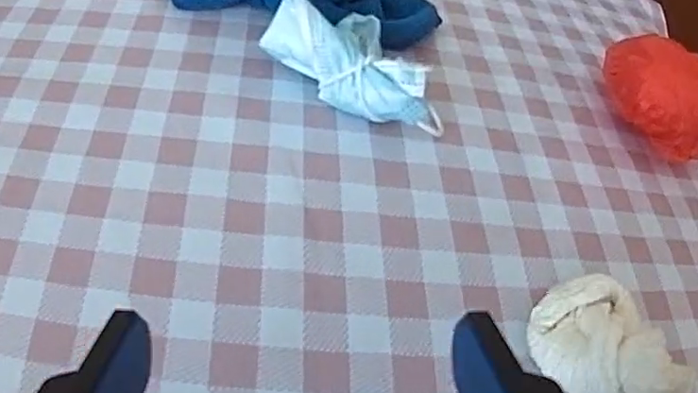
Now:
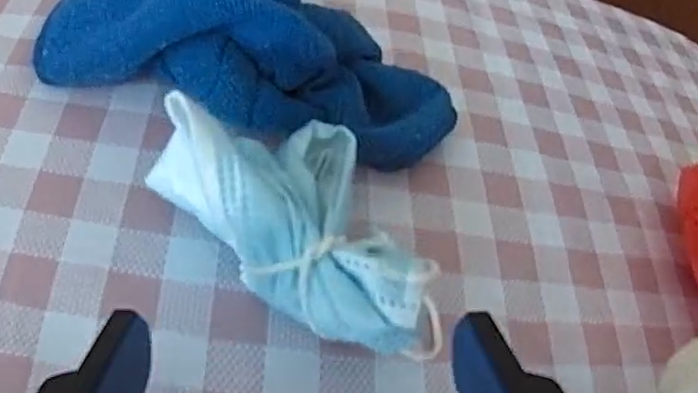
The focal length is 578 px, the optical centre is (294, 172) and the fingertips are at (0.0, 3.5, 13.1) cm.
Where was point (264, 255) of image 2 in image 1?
[334, 67]
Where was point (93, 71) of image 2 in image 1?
out of view
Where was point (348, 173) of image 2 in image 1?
[376, 40]
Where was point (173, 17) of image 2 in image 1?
out of view
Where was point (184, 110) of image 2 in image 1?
out of view
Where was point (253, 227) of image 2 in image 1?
[328, 51]
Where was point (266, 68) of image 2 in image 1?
out of view
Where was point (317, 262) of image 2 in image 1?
[364, 68]
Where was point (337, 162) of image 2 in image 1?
[370, 33]
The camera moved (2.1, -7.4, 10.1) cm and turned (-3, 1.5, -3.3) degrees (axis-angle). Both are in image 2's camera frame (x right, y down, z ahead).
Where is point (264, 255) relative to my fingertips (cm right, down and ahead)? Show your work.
Match in image 1: (334, 67)
Lens distortion: small
With the camera's turn undone = (334, 67) rotated by (3, -1.5, 3.3) degrees = (326, 38)
Shift in y = 38 - 255 = -217 px
Pixels from centre = 38 - 172 = -134 px
Depth = (focal length * move down - pixels from centre * move ahead) / shift = (578 * (-7.4) - (-134) * 10.1) / (-217) = (-4277.2 - (-1353.4)) / (-217) = -2923.8 / (-217) = 13.5 cm
Right of the camera = (x - centre x) * depth / focal length = (264 - 294) * 13.5 / 578 = -0.7 cm
Down from the camera = (y - centre y) * depth / focal length = (255 - 172) * 13.5 / 578 = 1.9 cm
Offset = (right, down, depth) - fingertips = (-0.7, 1.9, 13.5) - (0.0, 3.5, 13.1) = (-0.7, -1.6, 0.4) cm
Between the fingers? maybe
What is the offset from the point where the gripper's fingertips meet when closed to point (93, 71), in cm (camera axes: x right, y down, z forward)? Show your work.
Match in image 1: out of view, so can't triangulate
Estimated depth ~ 17.0 cm
Right of the camera ~ -6.2 cm
Down from the camera ~ -3.2 cm
Offset = (right, down, depth) - fingertips = (-6.2, -3.2, 17.0) - (0.0, 3.5, 13.1) = (-6.2, -6.7, 3.9) cm
Between the fingers? no
